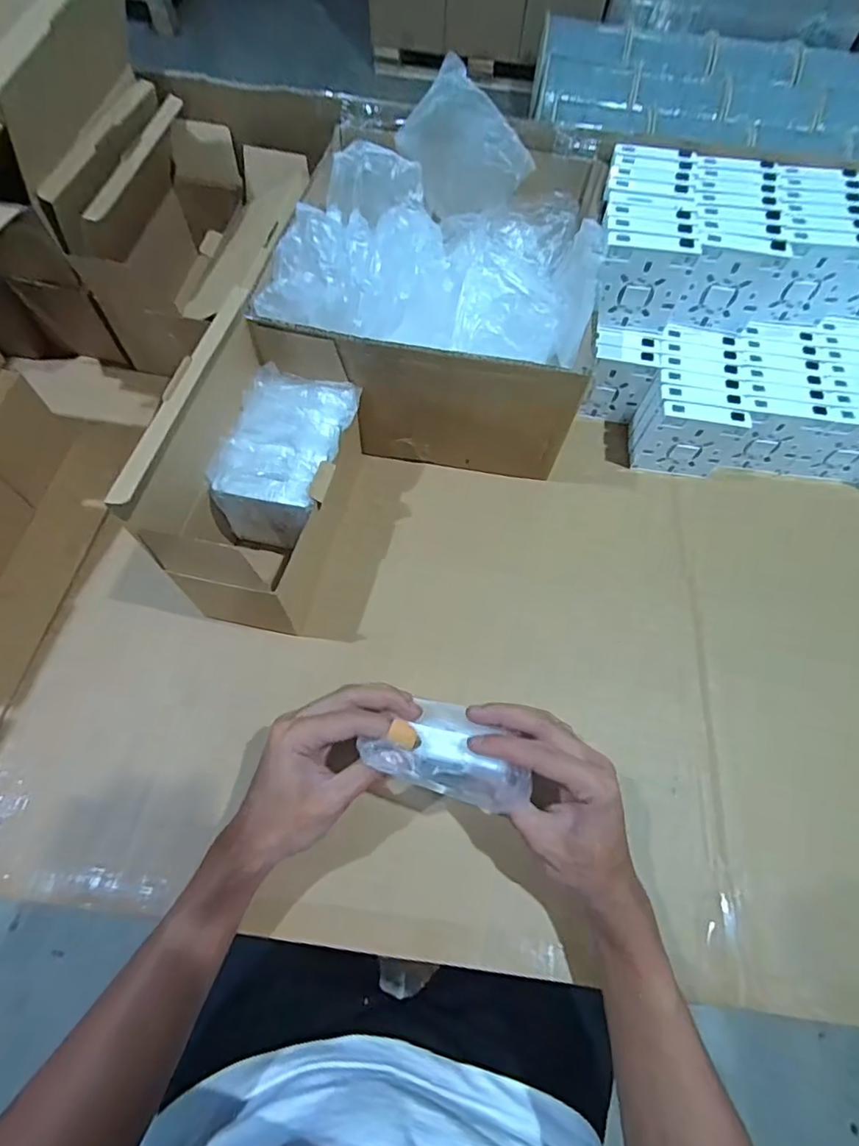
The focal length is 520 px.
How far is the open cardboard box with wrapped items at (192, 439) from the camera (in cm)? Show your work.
Endpoints: (307, 334), (203, 615)
True size ~ 25.7 cm
Apparent size = sqrt((307 - 203)**2 + (615 - 334)**2) = 300 px
Distance from the camera = focal length * true size / apparent size = 520 * 25.7 / 300 = 44.5 cm
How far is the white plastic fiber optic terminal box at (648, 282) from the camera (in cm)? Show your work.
Endpoints: (598, 284), (699, 284)
True size ~ 10.1 cm
Apparent size = 699 - 598 = 101 px
Distance from the camera = focal length * true size / apparent size = 520 * 10.1 / 101 = 52.0 cm
